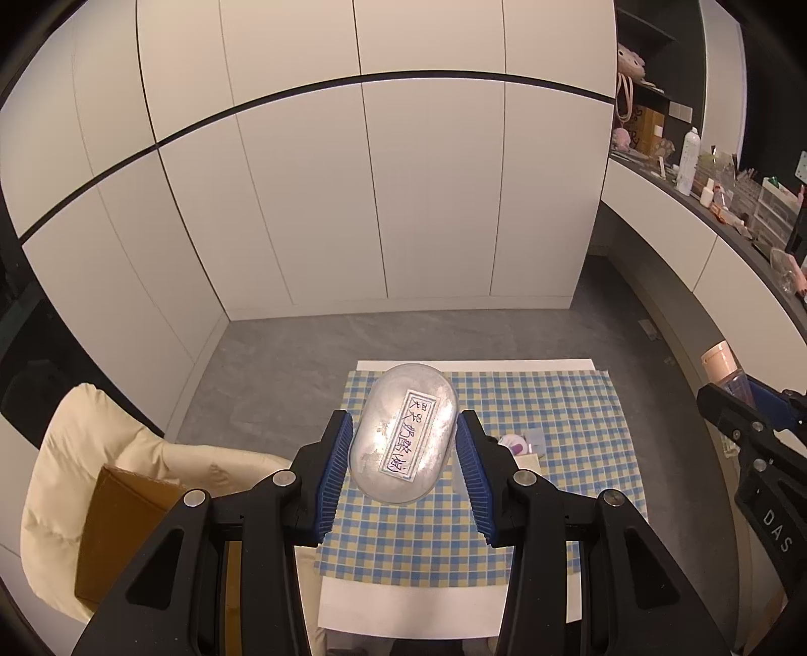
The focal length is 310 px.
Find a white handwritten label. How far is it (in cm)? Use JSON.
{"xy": [416, 415], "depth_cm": 11.9}
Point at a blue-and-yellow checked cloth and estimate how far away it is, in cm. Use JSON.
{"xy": [427, 543], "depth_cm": 41.1}
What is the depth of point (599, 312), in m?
1.377
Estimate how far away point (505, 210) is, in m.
1.059
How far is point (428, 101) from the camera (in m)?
0.778
